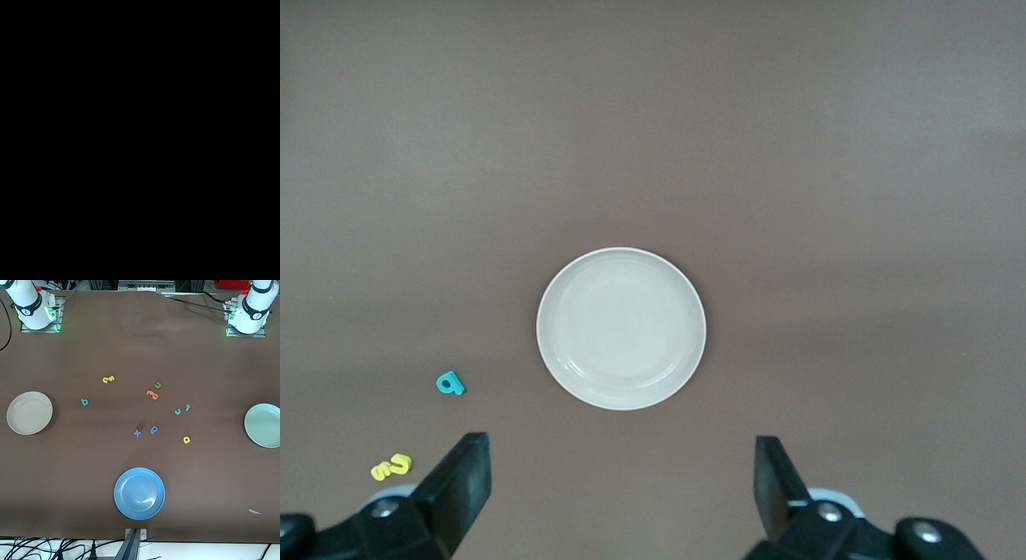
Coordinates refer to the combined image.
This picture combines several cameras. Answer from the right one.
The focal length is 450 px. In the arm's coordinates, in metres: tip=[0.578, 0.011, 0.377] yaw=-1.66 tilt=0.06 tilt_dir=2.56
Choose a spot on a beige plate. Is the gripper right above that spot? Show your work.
Beige plate: pixel (623, 328)
Where the gripper would land: (653, 278)
Error right in the picture ≈ -0.038 m
Error up in the picture ≈ -0.063 m
Picture right, in the arm's axes = (cos(yaw), sin(yaw)) = (cos(-1.66), sin(-1.66)) = (-0.089, -0.996)
Picture up, in the arm's axes = (-sin(yaw), cos(yaw)) = (0.996, -0.089)
Move = error right · picture right + error up · picture up = -0.038 · (-0.089, -0.996) + (-0.063) · (0.996, -0.089) = (-0.059, 0.043) m
Goal = tip + move = (0.578, 0.011) + (-0.059, 0.043) = (0.519, 0.054) m
Distance to move = √((-0.059)² + 0.043²) = 0.073 m
Lined up (within 0.02 m)? 0.073 ≥ 0.02, so no
